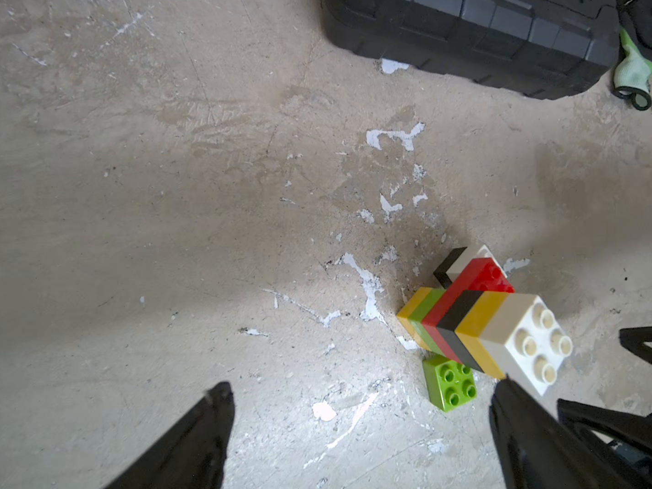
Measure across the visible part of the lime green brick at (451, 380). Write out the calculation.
Actual span ≈ 3.7 cm
Endpoints: (427, 386), (473, 376)
Apparent span = sqrt((473 - 427)^2 + (386 - 376)^2) = 47 px
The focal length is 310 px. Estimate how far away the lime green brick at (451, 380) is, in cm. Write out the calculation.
Depth = focal length * actual span / apparent span = 310 * 3.7 / 47 = 24.4 cm
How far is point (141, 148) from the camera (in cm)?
20.1
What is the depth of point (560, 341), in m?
0.148
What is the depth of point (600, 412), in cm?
17.8
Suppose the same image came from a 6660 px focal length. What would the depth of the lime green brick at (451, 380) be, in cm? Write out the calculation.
Depth = focal length * actual span / apparent span = 6660 * 3.7 / 47 = 524.3 cm
